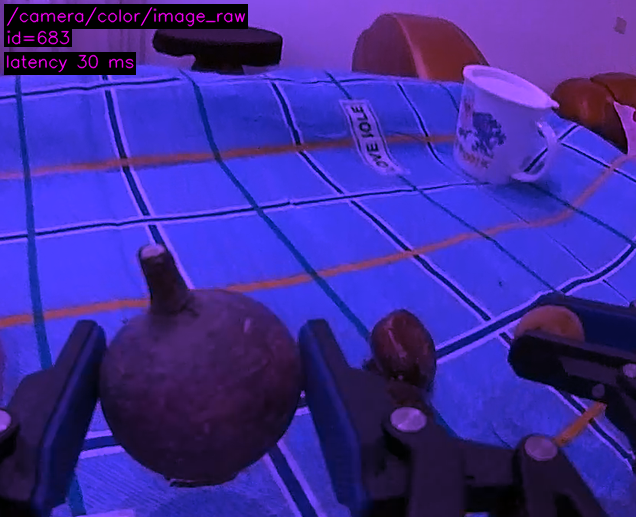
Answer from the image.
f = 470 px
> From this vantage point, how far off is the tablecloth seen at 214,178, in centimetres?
34.9
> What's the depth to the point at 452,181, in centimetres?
43.4
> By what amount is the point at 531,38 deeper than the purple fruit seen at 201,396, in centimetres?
223.2
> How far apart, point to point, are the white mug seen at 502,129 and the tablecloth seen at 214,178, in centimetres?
27.8
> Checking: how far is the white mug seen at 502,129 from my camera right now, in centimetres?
41.8
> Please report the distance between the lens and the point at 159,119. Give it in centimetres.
36.0
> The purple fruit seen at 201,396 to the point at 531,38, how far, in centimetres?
288.1
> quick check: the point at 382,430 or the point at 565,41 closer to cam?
point at 382,430
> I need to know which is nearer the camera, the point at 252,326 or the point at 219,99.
point at 252,326
